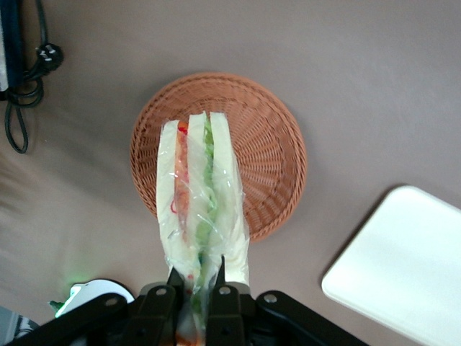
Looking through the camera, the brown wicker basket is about 47.2 centimetres away.
